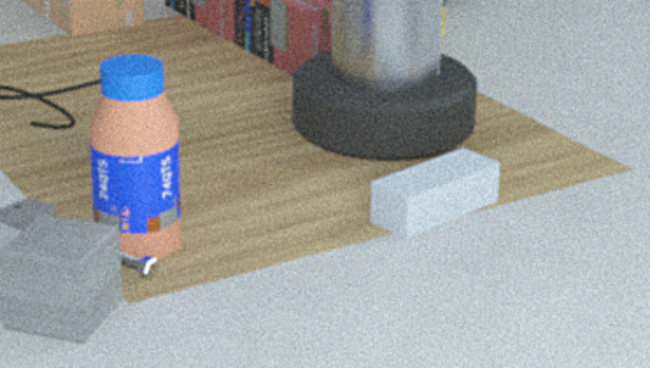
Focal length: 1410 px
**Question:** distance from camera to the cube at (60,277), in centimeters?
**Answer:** approximately 60.4 cm

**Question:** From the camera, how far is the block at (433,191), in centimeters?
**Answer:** approximately 71.6 cm

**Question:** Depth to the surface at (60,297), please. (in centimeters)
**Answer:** approximately 60.8 cm

